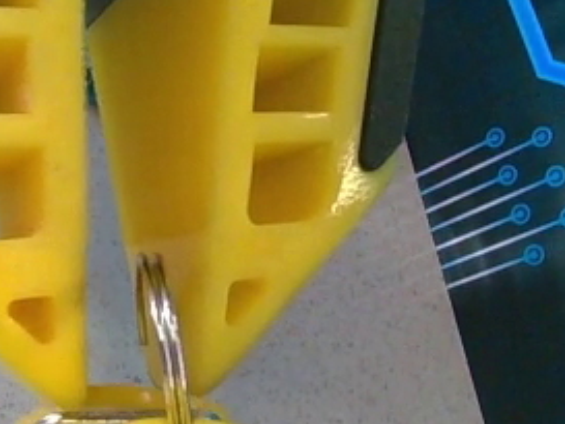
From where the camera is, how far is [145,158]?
0.367 feet

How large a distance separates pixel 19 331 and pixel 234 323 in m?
0.027

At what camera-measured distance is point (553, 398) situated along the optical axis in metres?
0.677

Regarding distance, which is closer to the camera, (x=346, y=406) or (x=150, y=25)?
(x=150, y=25)

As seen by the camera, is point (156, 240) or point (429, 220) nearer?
point (156, 240)

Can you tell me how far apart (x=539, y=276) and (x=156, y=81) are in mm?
636

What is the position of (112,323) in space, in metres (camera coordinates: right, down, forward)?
(-0.102, 0.067, 0.482)

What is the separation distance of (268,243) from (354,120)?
0.018 metres

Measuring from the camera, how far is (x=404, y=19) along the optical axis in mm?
100

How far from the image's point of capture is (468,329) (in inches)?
28.93

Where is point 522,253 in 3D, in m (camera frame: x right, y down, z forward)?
(0.198, 0.033, 0.712)

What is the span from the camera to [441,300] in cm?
73.8

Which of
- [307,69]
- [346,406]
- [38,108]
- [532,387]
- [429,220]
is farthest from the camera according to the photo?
[429,220]

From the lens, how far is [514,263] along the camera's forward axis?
716mm

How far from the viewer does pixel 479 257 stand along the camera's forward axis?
2.419ft

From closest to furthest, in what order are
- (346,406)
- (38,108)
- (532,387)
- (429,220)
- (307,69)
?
(38,108) → (307,69) → (346,406) → (532,387) → (429,220)

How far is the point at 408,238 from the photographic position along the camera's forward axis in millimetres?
742

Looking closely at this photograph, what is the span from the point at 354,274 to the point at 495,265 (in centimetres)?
13.7

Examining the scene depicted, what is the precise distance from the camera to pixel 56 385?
8.9cm

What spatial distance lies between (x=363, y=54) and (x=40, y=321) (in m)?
0.049

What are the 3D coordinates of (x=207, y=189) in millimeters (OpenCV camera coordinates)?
(-9, -3, 96)

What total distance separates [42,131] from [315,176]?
3.7 centimetres

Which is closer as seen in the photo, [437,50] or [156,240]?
[156,240]
